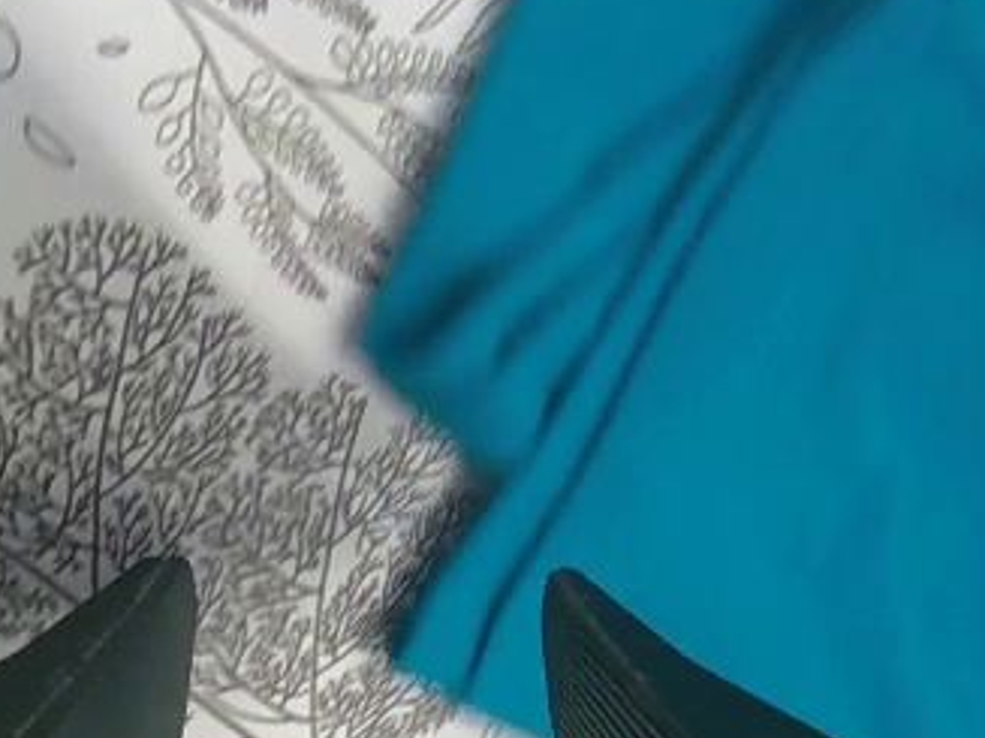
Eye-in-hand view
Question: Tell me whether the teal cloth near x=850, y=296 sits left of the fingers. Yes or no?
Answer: no

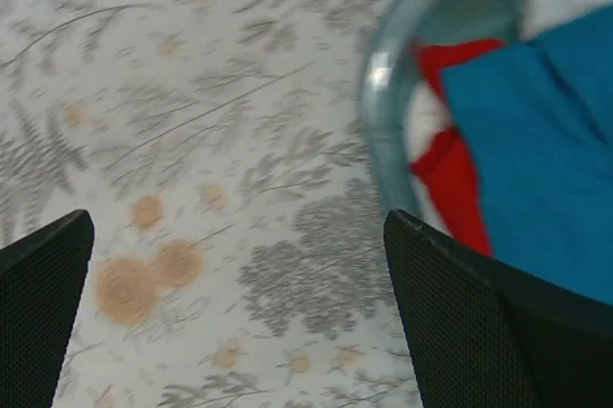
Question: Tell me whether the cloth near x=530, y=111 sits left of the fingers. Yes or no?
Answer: no

